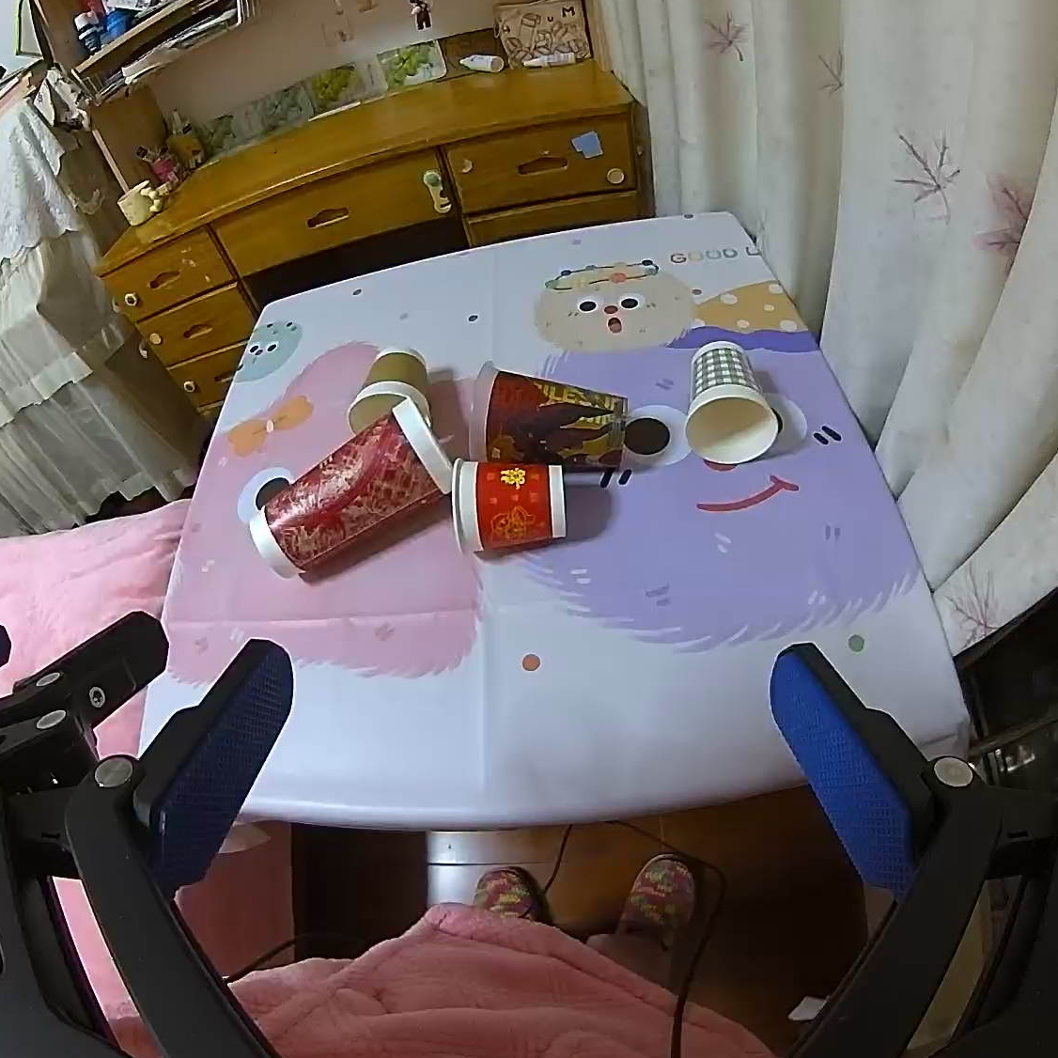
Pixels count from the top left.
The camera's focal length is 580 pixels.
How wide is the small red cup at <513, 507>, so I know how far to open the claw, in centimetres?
8.8
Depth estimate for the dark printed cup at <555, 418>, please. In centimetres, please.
49.0
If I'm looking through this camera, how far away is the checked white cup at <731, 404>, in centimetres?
49.8
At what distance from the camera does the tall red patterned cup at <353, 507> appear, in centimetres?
46.6
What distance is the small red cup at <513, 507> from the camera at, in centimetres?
45.0
